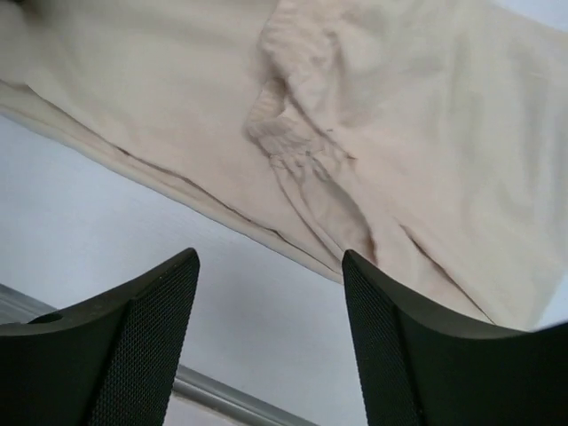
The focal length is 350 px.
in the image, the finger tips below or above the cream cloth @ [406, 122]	Below
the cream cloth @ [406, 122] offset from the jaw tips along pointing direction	18.2 centimetres
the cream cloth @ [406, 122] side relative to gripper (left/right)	Right
